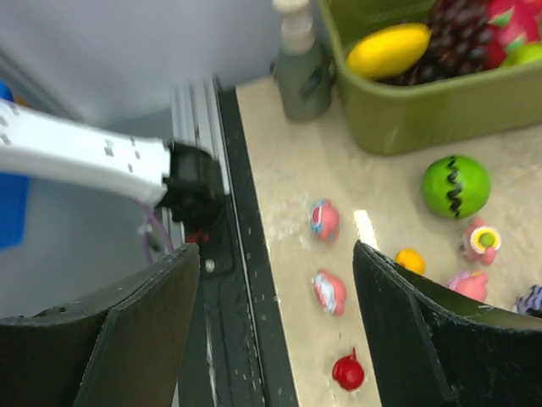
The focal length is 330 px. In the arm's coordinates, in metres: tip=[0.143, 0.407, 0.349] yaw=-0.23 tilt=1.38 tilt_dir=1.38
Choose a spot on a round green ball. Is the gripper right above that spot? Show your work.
Round green ball: pixel (456, 184)
Where the gripper would land: (322, 341)
Error right in the picture ≈ 0.179 m
Error up in the picture ≈ 0.163 m
Picture right, in the arm's axes = (cos(yaw), sin(yaw)) = (cos(-0.23), sin(-0.23)) = (0.974, -0.228)
Picture up, in the arm's axes = (-sin(yaw), cos(yaw)) = (0.228, 0.974)
Move = error right × picture right + error up × picture up = 0.179 × (0.974, -0.228) + 0.163 × (0.228, 0.974) = (0.212, 0.118) m
Goal = tip + move = (0.143, 0.407) + (0.212, 0.118) = (0.355, 0.525) m
Distance to move = √(0.212² + 0.118²) = 0.243 m
Lined up (within 0.02 m)? 0.243 ≥ 0.02, so no
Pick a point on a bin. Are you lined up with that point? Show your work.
Bin: pixel (392, 120)
Where the gripper would land: (322, 341)
Error right in the picture ≈ 0.113 m
Error up in the picture ≈ 0.243 m
Picture right, in the arm's axes = (cos(yaw), sin(yaw)) = (cos(-0.23), sin(-0.23)) = (0.974, -0.228)
Picture up, in the arm's axes = (-sin(yaw), cos(yaw)) = (0.228, 0.974)
Move = error right × picture right + error up × picture up = 0.113 × (0.974, -0.228) + 0.243 × (0.228, 0.974) = (0.165, 0.211) m
Goal = tip + move = (0.143, 0.407) + (0.165, 0.211) = (0.308, 0.618) m
Distance to move = √(0.165² + 0.211²) = 0.268 m
Lined up (within 0.02 m)? 0.268 ≥ 0.02, so no
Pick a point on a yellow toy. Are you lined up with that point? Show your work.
Yellow toy: pixel (386, 52)
Where the gripper would land: (322, 341)
Error right in the picture ≈ 0.118 m
Error up in the picture ≈ 0.342 m
Picture right, in the arm's axes = (cos(yaw), sin(yaw)) = (cos(-0.23), sin(-0.23)) = (0.974, -0.228)
Picture up, in the arm's axes = (-sin(yaw), cos(yaw)) = (0.228, 0.974)
Move = error right × picture right + error up × picture up = 0.118 × (0.974, -0.228) + 0.342 × (0.228, 0.974) = (0.193, 0.306) m
Goal = tip + move = (0.143, 0.407) + (0.193, 0.306) = (0.336, 0.713) m
Distance to move = √(0.193² + 0.306²) = 0.362 m
Lined up (within 0.02 m)? 0.362 ≥ 0.02, so no
